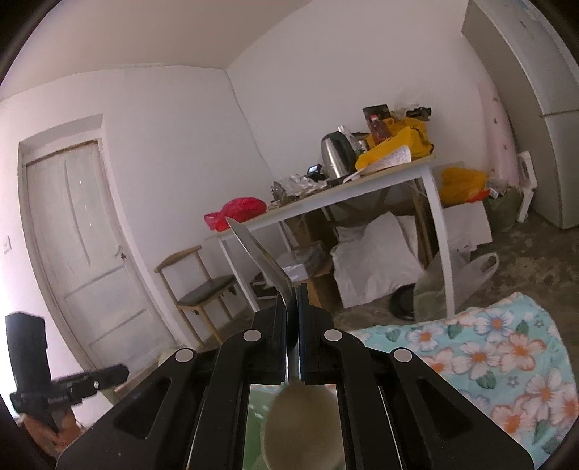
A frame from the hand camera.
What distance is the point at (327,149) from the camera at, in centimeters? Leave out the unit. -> 87.2
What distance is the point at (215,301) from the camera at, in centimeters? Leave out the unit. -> 165.3
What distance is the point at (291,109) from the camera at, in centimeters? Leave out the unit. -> 201.2
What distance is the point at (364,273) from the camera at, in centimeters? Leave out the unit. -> 124.3
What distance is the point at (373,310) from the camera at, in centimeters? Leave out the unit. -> 115.1
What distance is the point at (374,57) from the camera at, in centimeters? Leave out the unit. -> 137.6
